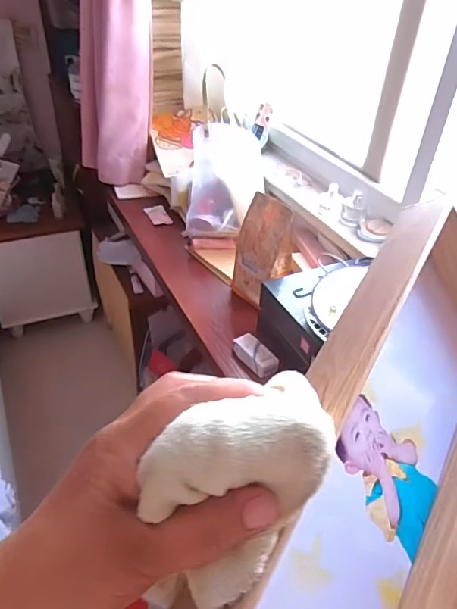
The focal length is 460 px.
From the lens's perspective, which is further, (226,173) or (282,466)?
(226,173)

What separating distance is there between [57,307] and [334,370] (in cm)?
192.0

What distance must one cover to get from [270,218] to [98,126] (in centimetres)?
70.7

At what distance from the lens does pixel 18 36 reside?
1797 millimetres

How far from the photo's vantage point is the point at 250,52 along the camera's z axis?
130.3 cm

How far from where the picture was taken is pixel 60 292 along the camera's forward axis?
198.6 cm

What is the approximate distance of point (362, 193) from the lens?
1.040 metres

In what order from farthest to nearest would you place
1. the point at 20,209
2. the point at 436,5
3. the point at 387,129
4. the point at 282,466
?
1. the point at 20,209
2. the point at 387,129
3. the point at 436,5
4. the point at 282,466

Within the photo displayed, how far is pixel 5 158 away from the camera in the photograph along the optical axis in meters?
1.885

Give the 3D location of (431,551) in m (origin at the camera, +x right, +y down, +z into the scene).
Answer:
(0.138, 0.167, 0.314)

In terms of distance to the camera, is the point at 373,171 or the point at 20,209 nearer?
the point at 373,171

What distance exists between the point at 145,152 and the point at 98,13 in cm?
36.4

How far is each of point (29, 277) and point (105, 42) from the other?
1.005 meters

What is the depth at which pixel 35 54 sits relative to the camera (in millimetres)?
1882

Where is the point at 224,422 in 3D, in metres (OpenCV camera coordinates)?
(-0.002, 0.048, 0.187)

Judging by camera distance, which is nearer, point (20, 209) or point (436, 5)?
point (436, 5)

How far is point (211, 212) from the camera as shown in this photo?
1105 mm

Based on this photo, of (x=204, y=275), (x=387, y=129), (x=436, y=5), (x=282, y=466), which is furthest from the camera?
(x=204, y=275)

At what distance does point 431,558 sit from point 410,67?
868mm

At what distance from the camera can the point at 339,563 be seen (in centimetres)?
26.4

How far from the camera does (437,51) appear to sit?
80.6cm

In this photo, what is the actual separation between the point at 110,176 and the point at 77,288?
29.70 inches

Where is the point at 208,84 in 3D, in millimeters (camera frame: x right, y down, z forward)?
(-46, -516, 1086)
